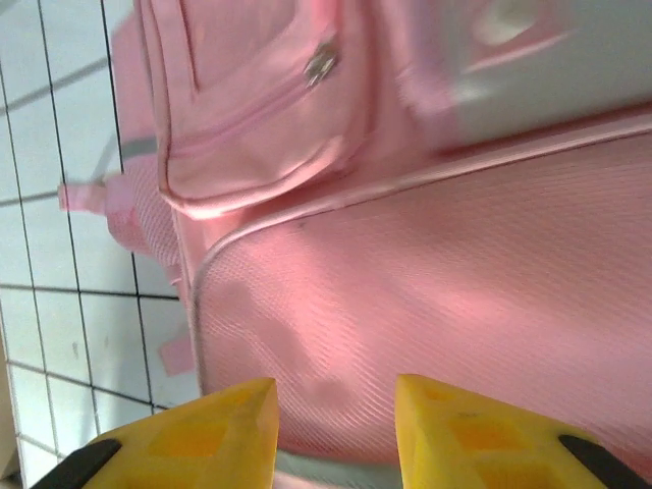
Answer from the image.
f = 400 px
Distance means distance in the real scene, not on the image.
distance from pixel 496,322 to pixel 54,42 is roughly 451 millimeters
The Euclidean distance from pixel 455,392 to pixel 221,123 measures 160 millimeters.
Taking pixel 496,322 as the reference, pixel 54,42 is farther away by 251 millimeters.
The depth gap between pixel 300,167 and the farther pixel 221,123 is 36 millimeters.
From the lens, pixel 127,44 is about 318 millimeters away.
From the lens, pixel 16,309 is about 487 millimeters away.
The depth at pixel 455,392 is 79 millimeters.
